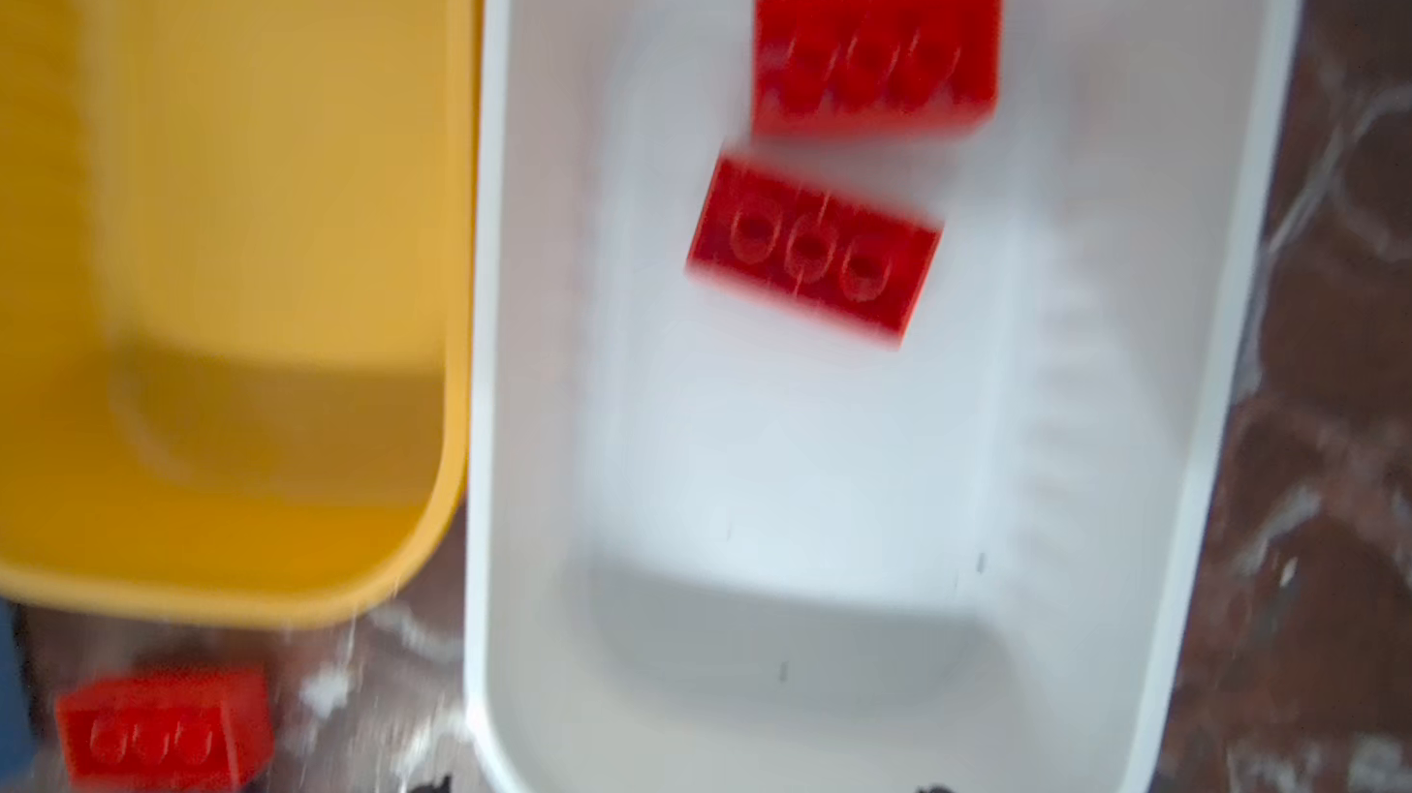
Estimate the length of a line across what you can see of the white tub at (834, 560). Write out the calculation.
Physical size ≈ 16.3 cm
Edges: (475, 368), (1228, 397)
Size in the image = √((1228 − 475)² + (397 − 368)²) = 754 px
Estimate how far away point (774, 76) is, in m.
0.175
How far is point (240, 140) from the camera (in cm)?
21.3
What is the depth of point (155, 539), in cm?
19.5
